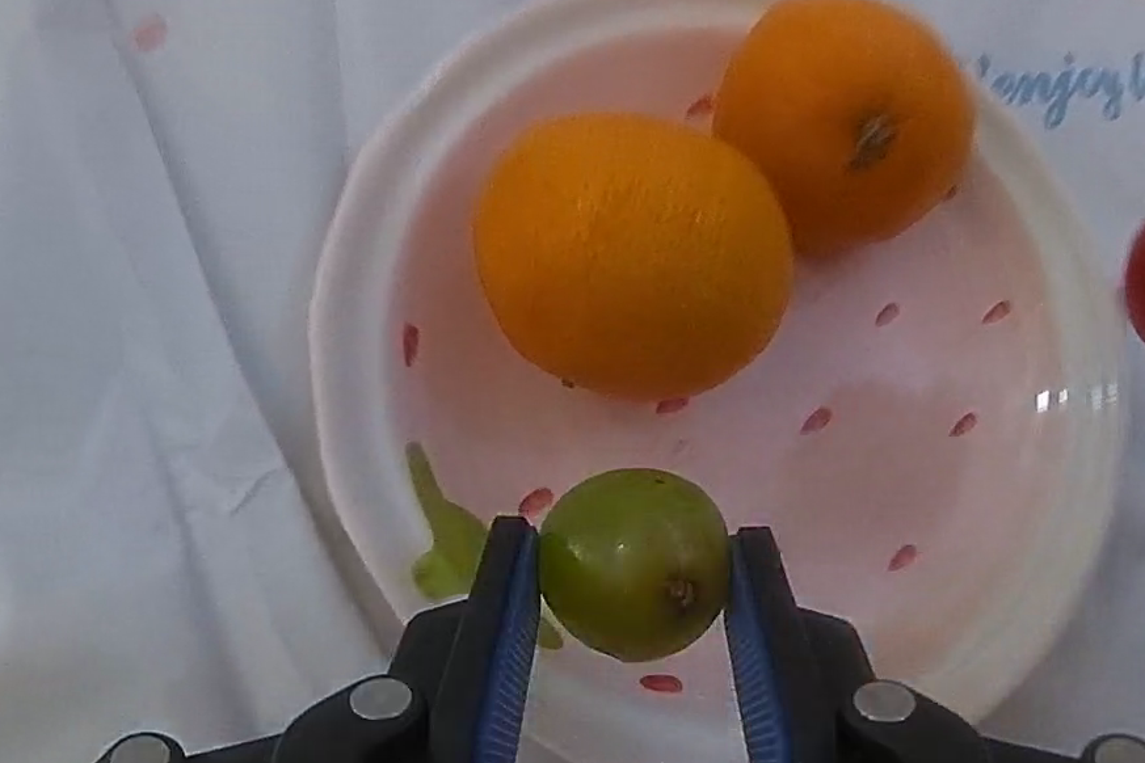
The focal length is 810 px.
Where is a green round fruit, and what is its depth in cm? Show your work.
Pixel: (634, 565)
Edge pixels: (634, 469), (634, 662)
Apparent size = 662 - 469 = 193 px
Real size ≈ 2.9 cm
Distance = focal length * real size / apparent size = 810 * 2.9 / 193 = 12.2 cm
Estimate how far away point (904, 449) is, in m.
0.198
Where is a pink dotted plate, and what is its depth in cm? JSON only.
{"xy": [925, 429], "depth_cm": 20.0}
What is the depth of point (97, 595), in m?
0.137
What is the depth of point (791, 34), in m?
0.164
